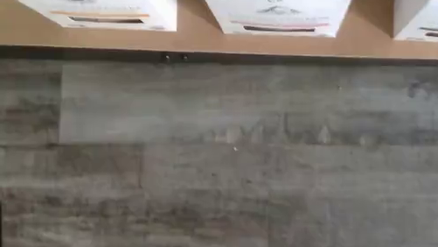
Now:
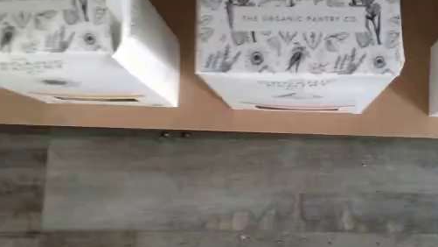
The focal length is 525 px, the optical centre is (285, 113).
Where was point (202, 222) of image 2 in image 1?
[200, 136]
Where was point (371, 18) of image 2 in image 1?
out of view
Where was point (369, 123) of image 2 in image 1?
[342, 45]
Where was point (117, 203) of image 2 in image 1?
[125, 120]
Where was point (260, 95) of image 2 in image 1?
[248, 11]
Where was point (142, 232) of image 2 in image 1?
[147, 144]
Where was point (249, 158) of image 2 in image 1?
[240, 82]
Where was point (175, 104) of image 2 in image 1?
[174, 29]
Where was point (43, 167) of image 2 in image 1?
[58, 89]
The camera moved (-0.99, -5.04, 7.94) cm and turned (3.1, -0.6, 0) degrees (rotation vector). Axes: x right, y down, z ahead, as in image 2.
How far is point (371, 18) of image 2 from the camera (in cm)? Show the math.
In image 1: out of view, so can't triangulate
Depth ≈ 30.2 cm
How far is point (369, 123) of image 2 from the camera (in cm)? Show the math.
In image 1: (342, 45)
Lens distortion: small
With the camera's turn undone = (342, 45) rotated by (-3.1, 0.6, 0) degrees = (347, 74)
Parallax in y = 74 - 123 = -49 px
Pixels from centre = 74 - 113 = -39 px
Depth = (focal length × move down - pixels from centre × move ahead) / parallax = (525 × (-5.04) - (-39) × 7.94) / (-49) = (-2646 - (-309.66)) / (-49) = -2336.34 / (-49) = 47.7 cm
